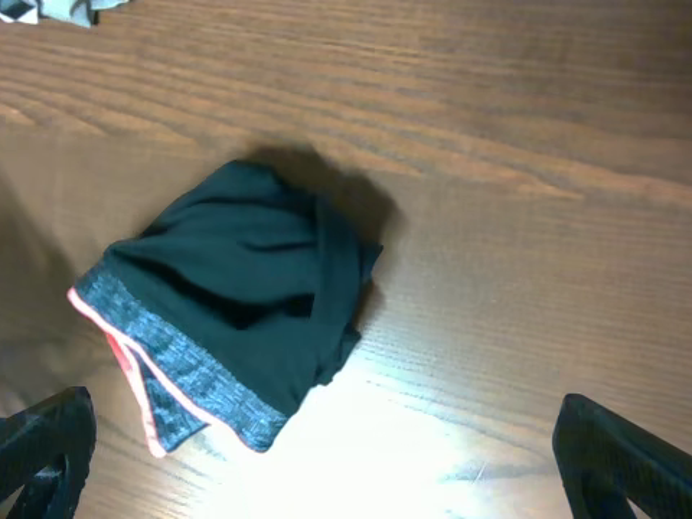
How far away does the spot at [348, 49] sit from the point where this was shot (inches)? About 13.7 inches
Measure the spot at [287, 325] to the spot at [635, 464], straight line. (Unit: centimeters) About 22.9 centimeters
